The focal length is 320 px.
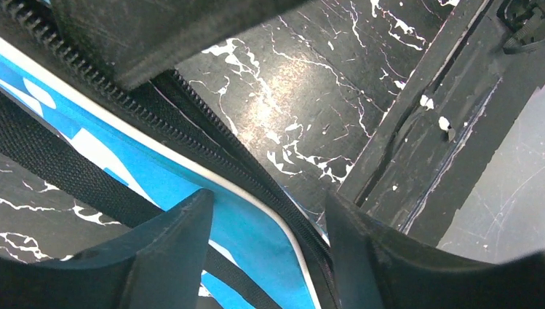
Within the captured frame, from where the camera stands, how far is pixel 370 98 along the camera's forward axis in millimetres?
313

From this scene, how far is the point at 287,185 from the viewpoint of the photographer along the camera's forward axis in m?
0.300

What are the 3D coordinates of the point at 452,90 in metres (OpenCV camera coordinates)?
(0.198, -0.070, 0.346)

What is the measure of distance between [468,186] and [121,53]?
408 millimetres

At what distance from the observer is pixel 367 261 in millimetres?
80

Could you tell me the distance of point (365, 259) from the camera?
0.270 ft

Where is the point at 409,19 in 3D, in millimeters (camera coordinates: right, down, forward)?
(136, -134, 312)

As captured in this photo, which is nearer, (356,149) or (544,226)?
(356,149)

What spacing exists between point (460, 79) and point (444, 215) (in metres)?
0.155

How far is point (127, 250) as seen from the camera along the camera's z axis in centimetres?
7.5

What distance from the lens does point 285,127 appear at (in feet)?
0.953

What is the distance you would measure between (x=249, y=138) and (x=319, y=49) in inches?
4.06

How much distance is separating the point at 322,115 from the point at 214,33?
0.256 meters

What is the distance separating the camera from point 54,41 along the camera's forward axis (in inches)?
2.82

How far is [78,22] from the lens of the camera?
66mm

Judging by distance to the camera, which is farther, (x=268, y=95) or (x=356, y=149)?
(x=356, y=149)

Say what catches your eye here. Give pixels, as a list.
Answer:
- black webbing strap [43, 144]
